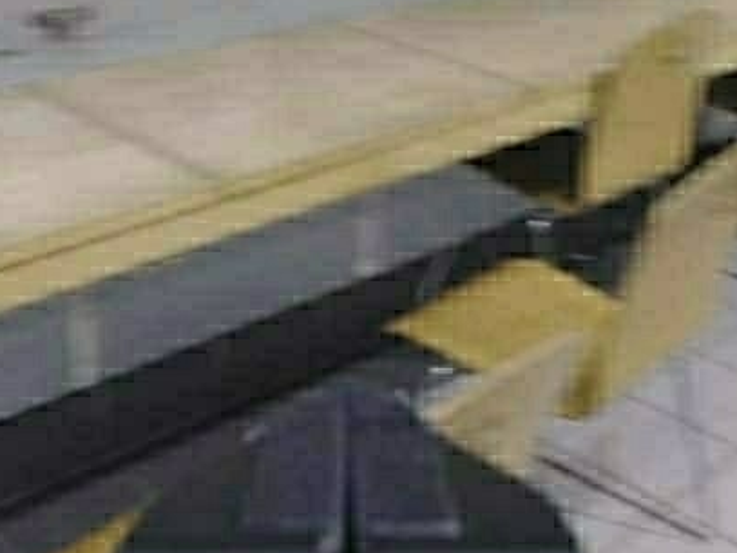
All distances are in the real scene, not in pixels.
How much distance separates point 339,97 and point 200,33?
28.7 cm

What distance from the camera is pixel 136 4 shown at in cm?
200.6

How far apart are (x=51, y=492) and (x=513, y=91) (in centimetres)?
103.8

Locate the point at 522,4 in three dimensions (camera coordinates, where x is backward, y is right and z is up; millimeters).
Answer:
(-2516, 315, 556)

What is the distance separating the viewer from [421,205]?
243.3cm

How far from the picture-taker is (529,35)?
2.319m

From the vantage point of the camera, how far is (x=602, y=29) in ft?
7.824

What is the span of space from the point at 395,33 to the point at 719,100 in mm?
942

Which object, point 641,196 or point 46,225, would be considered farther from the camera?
point 641,196

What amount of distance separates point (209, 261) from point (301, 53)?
40.2cm

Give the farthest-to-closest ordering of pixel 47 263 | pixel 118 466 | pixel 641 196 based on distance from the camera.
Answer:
pixel 641 196, pixel 118 466, pixel 47 263

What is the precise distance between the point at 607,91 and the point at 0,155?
1.013m

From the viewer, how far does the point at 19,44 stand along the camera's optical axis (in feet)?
6.032

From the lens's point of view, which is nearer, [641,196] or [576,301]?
[576,301]

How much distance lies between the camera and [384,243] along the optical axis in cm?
239.0

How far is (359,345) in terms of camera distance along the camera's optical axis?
7.982ft

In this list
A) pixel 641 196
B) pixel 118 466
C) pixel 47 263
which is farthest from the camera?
pixel 641 196

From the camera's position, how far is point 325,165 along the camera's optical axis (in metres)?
1.728

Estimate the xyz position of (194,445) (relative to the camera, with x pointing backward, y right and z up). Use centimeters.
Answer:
(-219.9, -32.1, -31.1)

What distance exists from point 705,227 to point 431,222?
94.2 centimetres

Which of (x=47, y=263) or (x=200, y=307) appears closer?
(x=47, y=263)

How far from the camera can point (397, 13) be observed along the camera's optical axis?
7.859 feet

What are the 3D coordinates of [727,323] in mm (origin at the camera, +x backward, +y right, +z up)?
(-2696, 805, -106)
